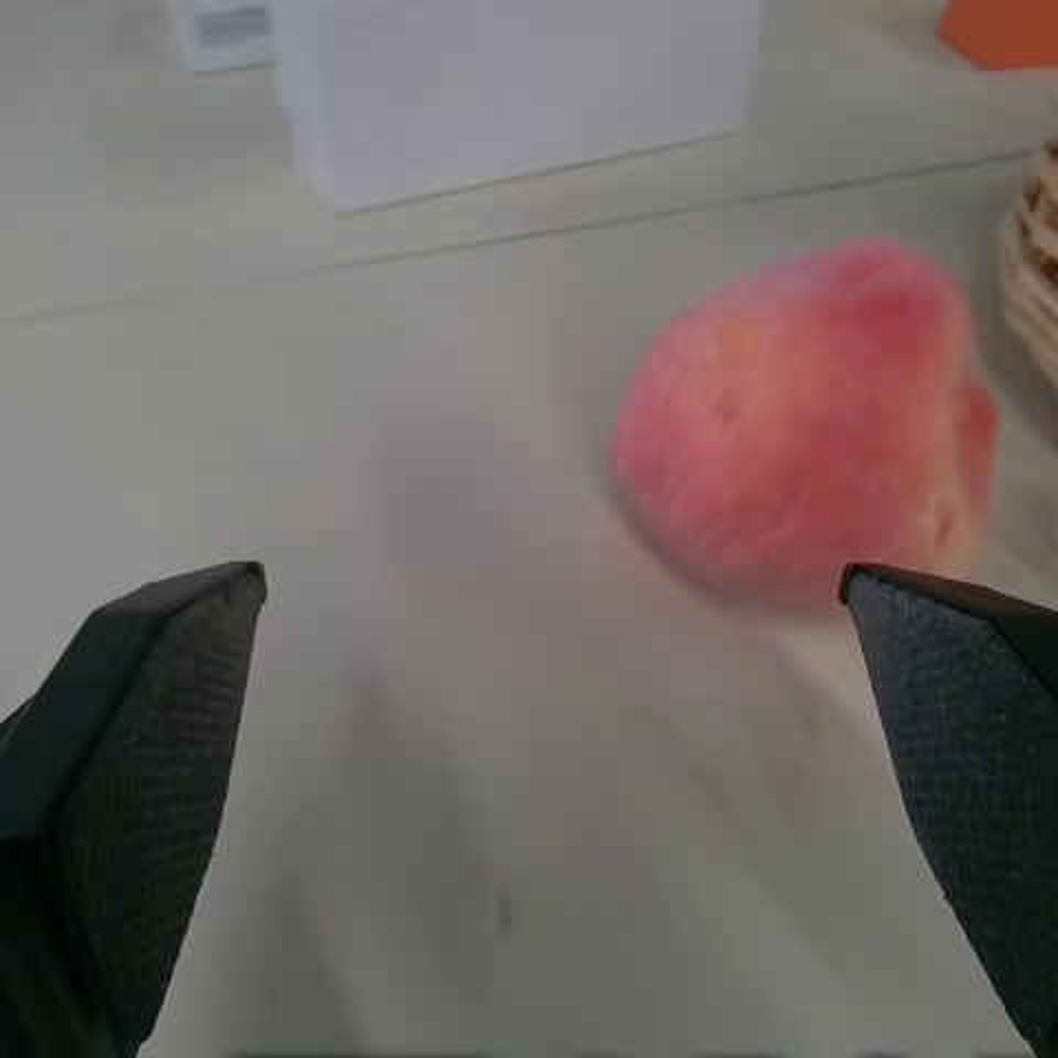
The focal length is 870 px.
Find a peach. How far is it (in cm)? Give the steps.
Location: (807, 419)
Endpoints: (621, 478), (982, 388)
Apparent size = √((982 − 621)² + (478 − 388)²) = 372 px
Real size ≈ 6.2 cm
Distance = focal length × real size / apparent size = 870 × 6.2 / 372 = 14.5 cm
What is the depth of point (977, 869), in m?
0.08
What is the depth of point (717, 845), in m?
0.13
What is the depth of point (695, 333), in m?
0.15
